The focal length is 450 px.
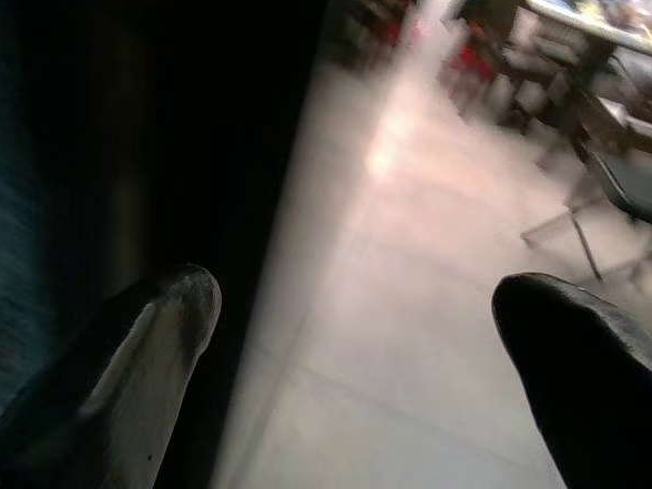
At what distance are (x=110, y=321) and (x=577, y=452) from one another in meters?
0.079

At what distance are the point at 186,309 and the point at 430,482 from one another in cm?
89.3

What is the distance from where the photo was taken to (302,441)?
0.836 m

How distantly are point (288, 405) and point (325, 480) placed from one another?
0.149 metres

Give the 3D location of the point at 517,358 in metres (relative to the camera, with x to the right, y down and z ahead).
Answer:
(0.040, 0.024, 0.095)

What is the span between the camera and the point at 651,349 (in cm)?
6.7

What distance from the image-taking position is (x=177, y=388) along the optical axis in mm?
84

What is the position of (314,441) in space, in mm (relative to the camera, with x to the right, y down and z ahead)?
(-22, 371, 840)

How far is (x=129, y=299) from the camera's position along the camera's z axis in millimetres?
73

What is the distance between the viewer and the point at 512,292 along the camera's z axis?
0.320ft

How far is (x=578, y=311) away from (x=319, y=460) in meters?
0.842

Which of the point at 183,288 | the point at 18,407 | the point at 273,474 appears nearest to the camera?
the point at 18,407

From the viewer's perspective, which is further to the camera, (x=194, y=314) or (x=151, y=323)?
(x=194, y=314)

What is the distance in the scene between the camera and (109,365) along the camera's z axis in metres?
0.061

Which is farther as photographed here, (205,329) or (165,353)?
(205,329)

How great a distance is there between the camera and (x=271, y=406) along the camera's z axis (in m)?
0.863

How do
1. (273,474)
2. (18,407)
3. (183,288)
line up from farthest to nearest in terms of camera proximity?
(273,474)
(183,288)
(18,407)

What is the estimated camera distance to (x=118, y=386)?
0.195 ft

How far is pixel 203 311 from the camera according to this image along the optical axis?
0.098m

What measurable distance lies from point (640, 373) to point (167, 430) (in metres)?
0.076

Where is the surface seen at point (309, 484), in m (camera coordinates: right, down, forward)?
(-0.029, 0.428, 0.797)

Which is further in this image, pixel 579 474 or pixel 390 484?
pixel 390 484
